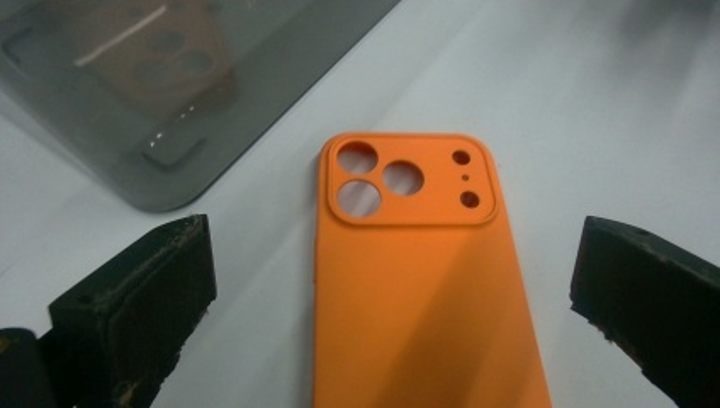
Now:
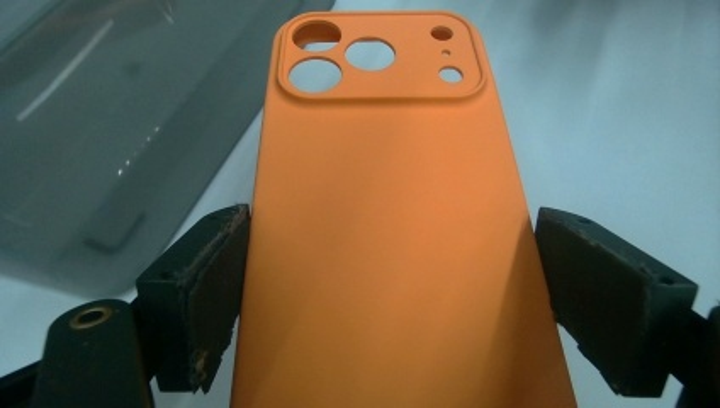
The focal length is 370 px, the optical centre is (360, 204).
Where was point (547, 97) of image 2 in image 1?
[629, 102]
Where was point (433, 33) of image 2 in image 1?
moved
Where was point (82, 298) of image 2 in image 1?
[130, 208]
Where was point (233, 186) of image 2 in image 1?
[297, 130]
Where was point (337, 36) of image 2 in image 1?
moved
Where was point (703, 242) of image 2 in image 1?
out of view
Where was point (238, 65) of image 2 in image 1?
[318, 20]
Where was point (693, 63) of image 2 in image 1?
out of view
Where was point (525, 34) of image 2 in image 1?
[611, 40]
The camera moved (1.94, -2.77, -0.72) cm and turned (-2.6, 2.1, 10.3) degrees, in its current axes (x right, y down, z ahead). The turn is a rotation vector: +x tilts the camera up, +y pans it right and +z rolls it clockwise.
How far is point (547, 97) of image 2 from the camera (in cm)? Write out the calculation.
In image 1: (629, 102)
Lens distortion: small
Without the rotation = (629, 102) rotated by (2.6, -2.1, -10.3) degrees = (589, 41)
Disparity in y = 41 - 97 = -56 px
Pixels from centre = 41 - 204 = -163 px
Depth = (focal length · move down - pixels from centre · move ahead) / disparity = (370 · (-2.77) - (-163) · (-0.72)) / (-56) = (-1024.9 - 117.36) / (-56) = -1142.26 / (-56) = 20.4 cm
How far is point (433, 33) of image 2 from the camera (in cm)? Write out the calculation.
In image 1: it moved, so can't triangulate
Depth ≈ 12.1 cm
